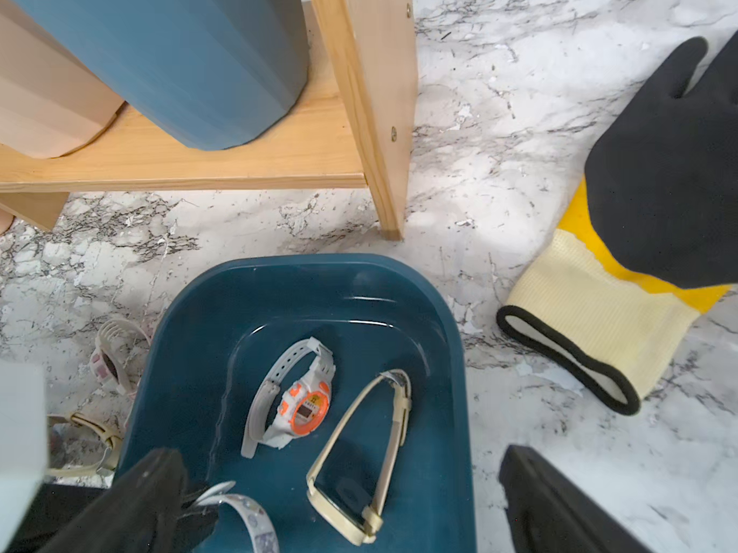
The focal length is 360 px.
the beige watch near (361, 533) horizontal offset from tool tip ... 1.5 cm to the right
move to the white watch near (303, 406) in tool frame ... 1.6 cm to the left, 6.8 cm down, 8.5 cm forward
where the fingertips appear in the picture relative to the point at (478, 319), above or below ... below
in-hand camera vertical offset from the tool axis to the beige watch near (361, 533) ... 9.9 cm down
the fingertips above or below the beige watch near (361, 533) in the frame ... above
